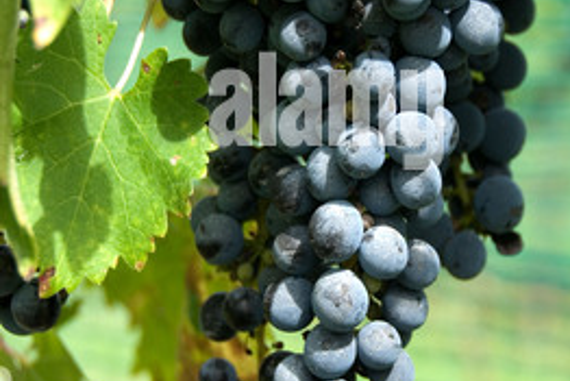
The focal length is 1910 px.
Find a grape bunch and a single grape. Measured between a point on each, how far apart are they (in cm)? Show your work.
Grape bunch: pixel (344, 136), depth ≈ 46.6 cm
Single grape: pixel (340, 301), depth ≈ 46.0 cm
Gap in the image plane ≈ 4.0 cm
Depth gap = 46.6 - 46.0 = 0.6 cm
Distance = √(gap in the image plane² + depth gap²) = √(4.0² + 0.6²) = 4.0 cm
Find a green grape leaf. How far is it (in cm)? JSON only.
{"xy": [103, 151], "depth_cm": 49.5}
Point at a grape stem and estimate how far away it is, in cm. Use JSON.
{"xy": [144, 27], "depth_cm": 50.9}
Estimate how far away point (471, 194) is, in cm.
54.3
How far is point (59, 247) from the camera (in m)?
0.48
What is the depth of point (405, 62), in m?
0.47
